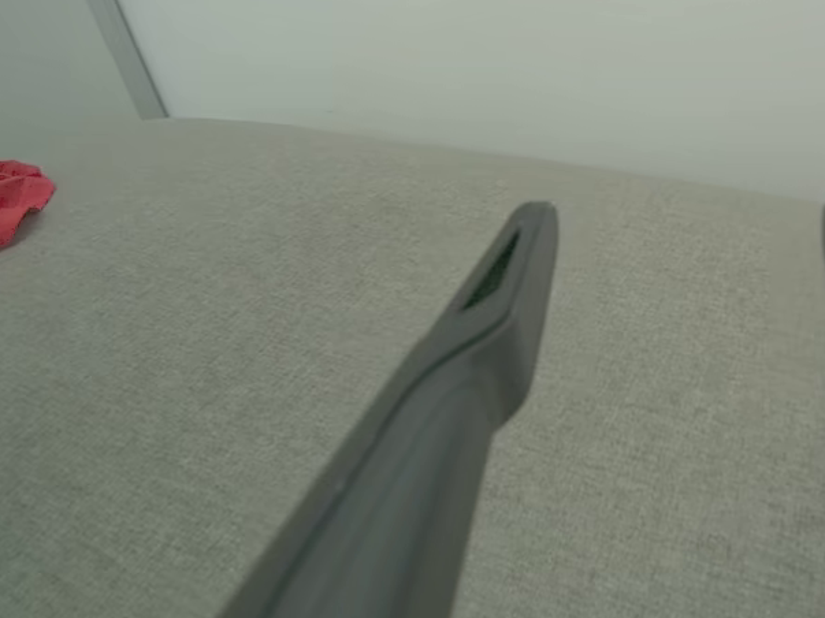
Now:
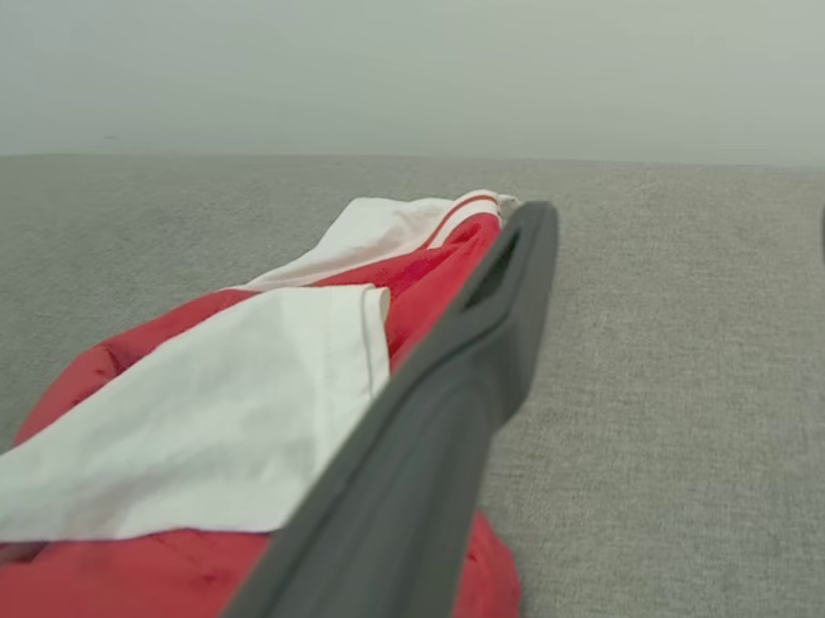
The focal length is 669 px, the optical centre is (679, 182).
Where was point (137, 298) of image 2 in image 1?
[366, 293]
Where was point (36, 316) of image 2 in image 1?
[270, 296]
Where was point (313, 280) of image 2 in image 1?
hidden
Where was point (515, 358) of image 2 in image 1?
on the gripper
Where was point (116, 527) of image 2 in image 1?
hidden
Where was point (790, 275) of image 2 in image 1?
out of view
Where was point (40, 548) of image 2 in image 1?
hidden
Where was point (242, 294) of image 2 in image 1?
hidden
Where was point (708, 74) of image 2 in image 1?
out of view
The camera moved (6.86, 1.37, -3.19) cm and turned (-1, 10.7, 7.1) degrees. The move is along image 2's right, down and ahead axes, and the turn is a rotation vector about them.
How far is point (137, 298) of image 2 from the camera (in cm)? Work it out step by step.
Same point in image 1: (366, 293)
Lens distortion: too large to triangulate
Depth by eye ≈ 34.2 cm
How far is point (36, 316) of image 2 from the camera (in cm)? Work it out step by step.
Same point in image 1: (270, 296)
Lens distortion: too large to triangulate
Depth by eye ≈ 33.2 cm
